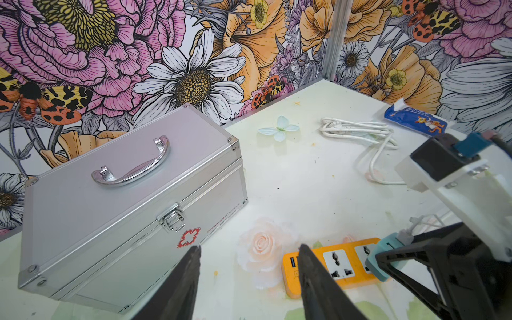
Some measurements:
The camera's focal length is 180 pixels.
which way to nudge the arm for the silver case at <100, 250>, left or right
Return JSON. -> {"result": "left"}
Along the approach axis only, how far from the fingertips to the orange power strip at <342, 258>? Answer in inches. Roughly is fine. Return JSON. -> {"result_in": 4}
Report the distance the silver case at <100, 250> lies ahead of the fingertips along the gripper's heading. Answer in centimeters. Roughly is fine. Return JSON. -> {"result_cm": 6}
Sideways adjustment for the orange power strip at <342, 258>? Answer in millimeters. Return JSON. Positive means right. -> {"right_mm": 136}
